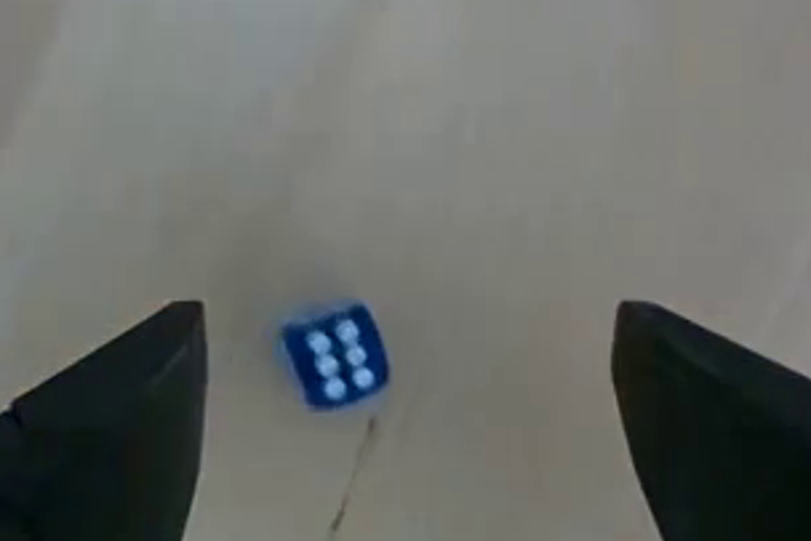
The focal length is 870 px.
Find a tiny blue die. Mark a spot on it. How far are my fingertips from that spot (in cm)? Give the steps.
Where the fingertips would meet: at (403, 343), depth: about 11.0 cm
Tiny blue die: at (340, 358), depth: about 14.7 cm
Forward = object depth - fingertip depth = 14.7 - 11.0 = 3.7 cm
Right of the fingertips: about -0.7 cm
Down from the fingertips: about 0.9 cm
Straight-line distance = sqrt(forward^2 + right^2 + down^2) = sqrt(3.7^2 + (-0.7)^2 + 0.9^2) = 3.9 cm
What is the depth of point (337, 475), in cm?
14.6
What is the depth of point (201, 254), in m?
0.144
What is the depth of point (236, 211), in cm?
14.5
